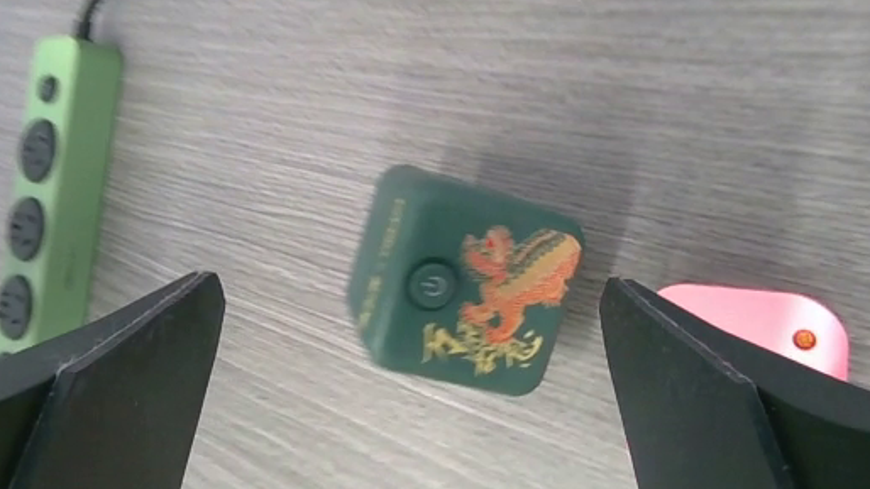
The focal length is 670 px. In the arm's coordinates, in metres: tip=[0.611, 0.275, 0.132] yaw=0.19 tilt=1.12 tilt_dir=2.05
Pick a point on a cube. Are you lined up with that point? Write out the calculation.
Cube: at (464, 285)
Going straight down, the gripper lands at: (485, 296)
Gap right in the image ≈ -0.005 m
Gap up in the image ≈ 0.003 m
Image right, in the arm's axes = (cos(yaw), sin(yaw)) = (cos(0.19), sin(0.19)) = (0.982, 0.189)
Image up, in the arm's axes = (-sin(yaw), cos(yaw)) = (-0.189, 0.982)
Move = gap right × image right + gap up × image up = -0.005 × (0.982, 0.189) + 0.003 × (-0.189, 0.982) = (-0.005, 0.002) m
New position = tip + move = (0.611, 0.275) + (-0.005, 0.002) = (0.606, 0.277) m
Distance to move = √((-0.005)² + 0.002²) = 0.005 m
Lined up (within 0.02 m)? 0.005 < 0.02, so yes
